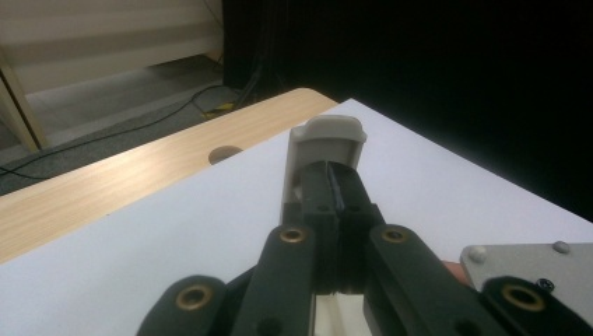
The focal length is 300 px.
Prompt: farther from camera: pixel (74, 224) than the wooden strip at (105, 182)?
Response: No.

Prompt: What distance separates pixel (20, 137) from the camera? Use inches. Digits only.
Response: 47.8

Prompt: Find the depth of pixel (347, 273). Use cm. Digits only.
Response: 8.2

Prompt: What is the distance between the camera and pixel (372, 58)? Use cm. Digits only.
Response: 84.4

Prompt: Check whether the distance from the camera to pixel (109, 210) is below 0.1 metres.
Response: No.

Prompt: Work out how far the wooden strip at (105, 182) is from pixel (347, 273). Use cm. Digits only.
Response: 33.9

